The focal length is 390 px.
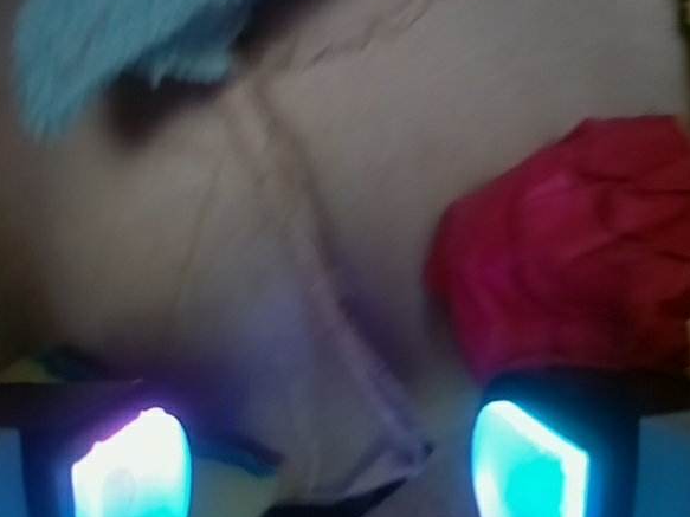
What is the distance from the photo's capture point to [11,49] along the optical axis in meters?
0.070

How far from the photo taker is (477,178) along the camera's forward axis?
0.285ft

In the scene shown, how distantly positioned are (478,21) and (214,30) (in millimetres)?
54

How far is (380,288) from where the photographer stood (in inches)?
3.48

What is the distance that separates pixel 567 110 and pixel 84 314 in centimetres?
11.6

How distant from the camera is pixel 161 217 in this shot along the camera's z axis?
3.14 inches

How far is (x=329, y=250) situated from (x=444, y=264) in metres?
0.024

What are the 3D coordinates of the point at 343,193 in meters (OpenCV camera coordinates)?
(0.000, -0.014, 0.084)

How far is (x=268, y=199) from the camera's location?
0.081 meters

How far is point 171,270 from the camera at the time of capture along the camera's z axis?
0.269ft

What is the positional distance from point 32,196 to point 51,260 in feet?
0.046

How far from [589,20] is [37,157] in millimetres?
123

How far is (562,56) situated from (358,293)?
68mm

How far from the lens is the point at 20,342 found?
0.080 meters

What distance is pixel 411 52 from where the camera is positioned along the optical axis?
0.265 ft

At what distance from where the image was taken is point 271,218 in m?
0.082

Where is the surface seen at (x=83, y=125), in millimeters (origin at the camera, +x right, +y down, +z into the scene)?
(-53, -27, 75)

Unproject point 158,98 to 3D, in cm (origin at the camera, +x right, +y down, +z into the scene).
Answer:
(-3.7, -3.2, 7.6)
